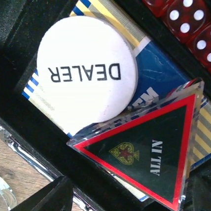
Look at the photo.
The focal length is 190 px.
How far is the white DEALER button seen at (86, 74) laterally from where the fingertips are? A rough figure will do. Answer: 0.02 m to the left
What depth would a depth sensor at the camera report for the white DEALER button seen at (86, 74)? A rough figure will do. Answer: 0.08 m
